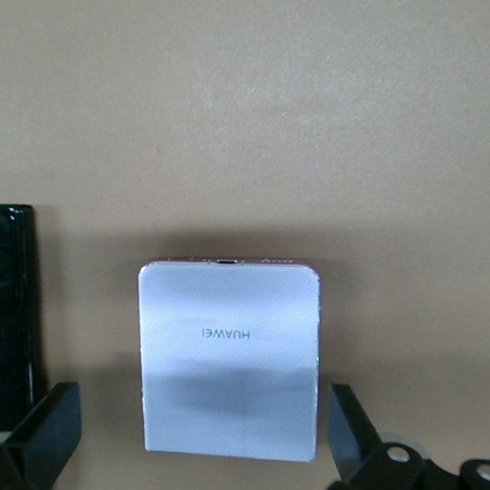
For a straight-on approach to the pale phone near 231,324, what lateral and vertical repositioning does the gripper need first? Right: 10 mm, up: 25 mm.
